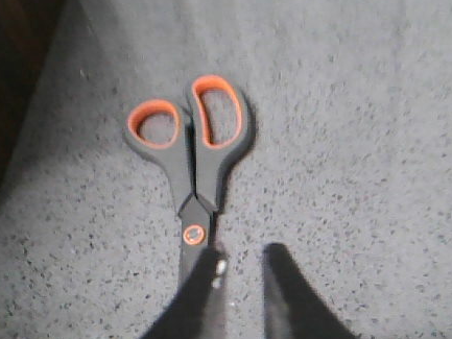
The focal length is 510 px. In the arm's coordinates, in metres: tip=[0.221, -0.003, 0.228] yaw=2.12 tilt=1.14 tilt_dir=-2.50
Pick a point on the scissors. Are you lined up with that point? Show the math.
Scissors: pixel (195, 164)
Where the gripper would land if it went straight down: (249, 289)
Offset right in the image ≈ -0.046 m
Offset up in the image ≈ 0.134 m
Image right, in the arm's axes = (cos(yaw), sin(yaw)) = (cos(2.12), sin(2.12)) = (-0.522, 0.853)
Image up, in the arm's axes = (-sin(yaw), cos(yaw)) = (-0.853, -0.522)
Move = offset right × image right + offset up × image up = -0.046 × (-0.522, 0.853) + 0.134 × (-0.853, -0.522) = (-0.090, -0.109) m
Goal = tip + move = (0.221, -0.003) + (-0.090, -0.109) = (0.131, -0.112) m
Length of the move = √((-0.090)² + (-0.109)²) = 0.141 m
Lined up (within 0.02 m)? 0.141 ≥ 0.02, so no
